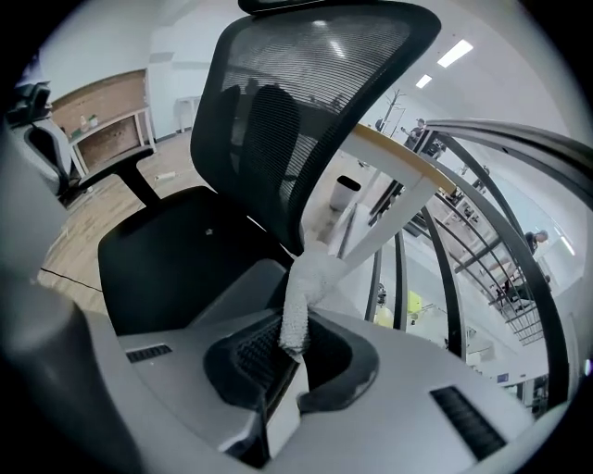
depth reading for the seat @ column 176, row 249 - 286 mm
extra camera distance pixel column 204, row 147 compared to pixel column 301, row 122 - 130 mm
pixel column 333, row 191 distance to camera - 1256 mm
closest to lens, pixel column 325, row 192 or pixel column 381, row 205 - pixel column 381, row 205
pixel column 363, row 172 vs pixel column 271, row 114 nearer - pixel column 271, row 114
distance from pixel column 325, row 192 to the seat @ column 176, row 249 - 1463 mm
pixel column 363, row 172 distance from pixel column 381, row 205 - 1642 mm
